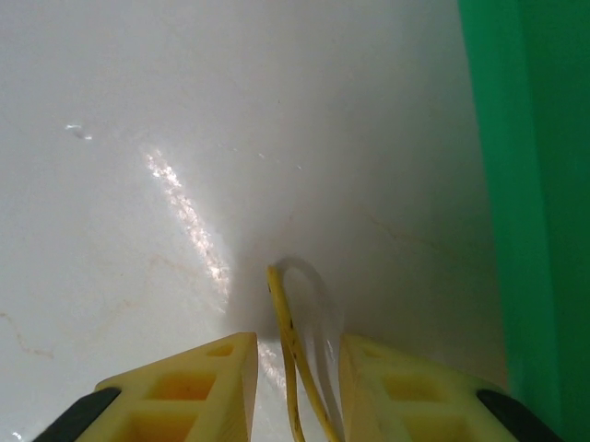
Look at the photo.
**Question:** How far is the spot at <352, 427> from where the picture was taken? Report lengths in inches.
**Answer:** Looks like 2.9 in.

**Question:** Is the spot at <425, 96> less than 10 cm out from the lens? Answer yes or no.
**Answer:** yes

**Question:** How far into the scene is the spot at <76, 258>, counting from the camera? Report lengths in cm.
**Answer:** 10.4 cm.

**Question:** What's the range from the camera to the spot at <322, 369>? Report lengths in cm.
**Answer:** Depth: 10.0 cm.

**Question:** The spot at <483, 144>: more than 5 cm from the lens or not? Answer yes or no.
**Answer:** yes

